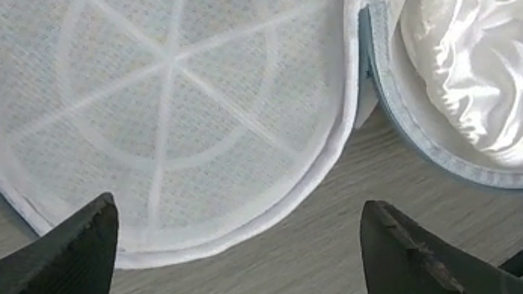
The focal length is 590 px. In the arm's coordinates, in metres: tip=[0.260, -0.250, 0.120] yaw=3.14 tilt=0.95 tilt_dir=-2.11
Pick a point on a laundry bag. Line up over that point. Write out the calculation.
Laundry bag: pixel (159, 47)
Where the gripper would land: (96, 159)
Offset right in the image ~ 0.025 m
Offset up in the image ~ 0.043 m
Image right, in the arm's axes = (cos(yaw), sin(yaw)) = (cos(3.14), sin(3.14)) = (-1.000, 0.002)
Image up, in the arm's axes = (-sin(yaw), cos(yaw)) = (-0.002, -1.000)
Move = offset right * image right + offset up * image up = 0.025 * (-1.000, 0.002) + 0.043 * (-0.002, -1.000) = (-0.025, -0.043) m
Goal = tip + move = (0.260, -0.250) + (-0.025, -0.043) = (0.235, -0.293) m
Length of the move = sqrt((-0.025)**2 + (-0.043)**2) = 0.050 m
Lined up before moving (within 0.02 m)? 0.050 >= 0.02, so no
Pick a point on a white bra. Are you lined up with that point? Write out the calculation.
White bra: pixel (483, 58)
Where the gripper would land: (96, 159)
Offset right in the image ~ 0.189 m
Offset up in the image ~ 0.040 m
Image right, in the arm's axes = (cos(yaw), sin(yaw)) = (cos(3.14), sin(3.14)) = (-1.000, 0.002)
Image up, in the arm's axes = (-sin(yaw), cos(yaw)) = (-0.002, -1.000)
Move = offset right * image right + offset up * image up = 0.189 * (-1.000, 0.002) + 0.040 * (-0.002, -1.000) = (-0.189, -0.040) m
Goal = tip + move = (0.260, -0.250) + (-0.189, -0.040) = (0.071, -0.290) m
Length of the move = sqrt((-0.189)**2 + (-0.040)**2) = 0.193 m
Lined up (within 0.02 m)? 0.193 >= 0.02, so no
